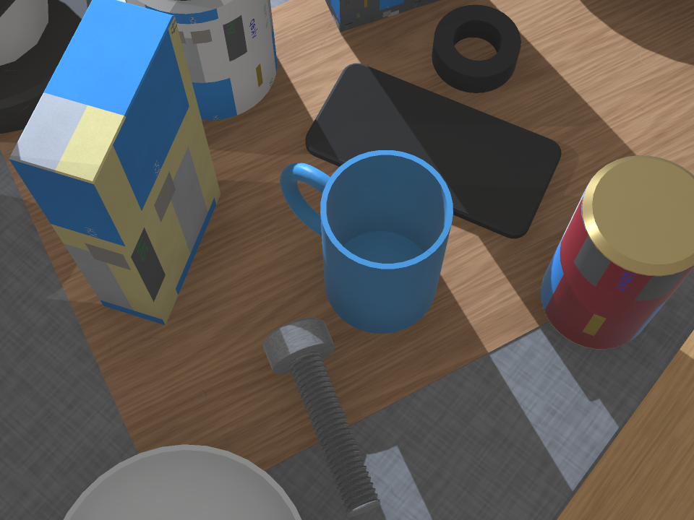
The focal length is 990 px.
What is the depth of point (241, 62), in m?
0.593
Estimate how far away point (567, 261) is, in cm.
52.2
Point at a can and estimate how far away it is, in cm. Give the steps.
Location: (622, 252)
Edges: (568, 226), (683, 281)
Span in the image = √((683 - 568)² + (281 - 226)²) = 127 px
True span ≈ 6.3 cm
Distance from the camera = focal length · true span / span in the image = 990 · 6.3 / 127 = 49.1 cm
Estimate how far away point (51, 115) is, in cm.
43.4
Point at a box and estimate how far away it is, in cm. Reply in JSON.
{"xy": [123, 158], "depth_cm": 44.6}
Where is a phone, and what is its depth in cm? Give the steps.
Location: (444, 135)
Edges: (324, 102), (544, 194)
Span in the image = √((544 - 324)² + (194 - 102)²) = 238 px
True span ≈ 15.3 cm
Distance from the camera = focal length · true span / span in the image = 990 · 15.3 / 238 = 63.6 cm
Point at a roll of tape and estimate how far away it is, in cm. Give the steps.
Location: (481, 28)
Edges: (434, 38), (516, 59)
Span in the image = √((516 - 434)² + (59 - 38)²) = 85 px
True span ≈ 5.6 cm
Distance from the camera = focal length · true span / span in the image = 990 · 5.6 / 85 = 65.2 cm
